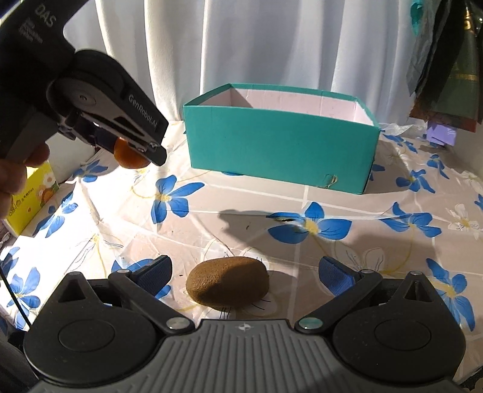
**How long is the kiwi physically? Use centimeters. Number only.**
7

